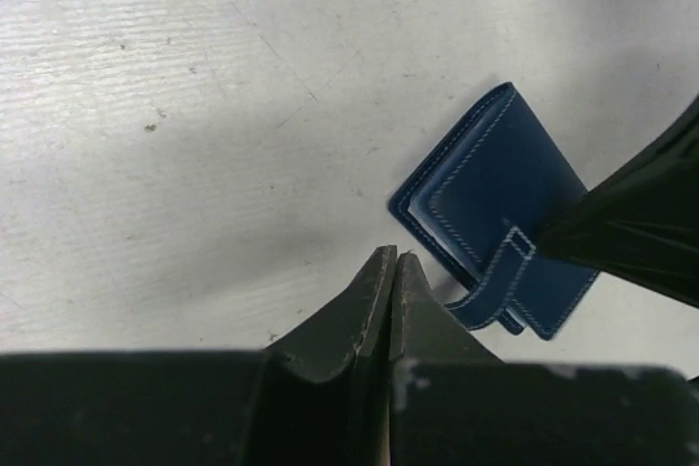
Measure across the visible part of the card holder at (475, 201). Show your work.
Real span ≈ 7.7 cm
Edge pixels: (446, 266), (576, 176)
Span in pixels = √((576 - 446)² + (266 - 176)²) = 158 px
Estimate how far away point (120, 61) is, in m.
0.176
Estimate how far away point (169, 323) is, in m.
0.196
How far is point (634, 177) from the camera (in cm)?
19.9
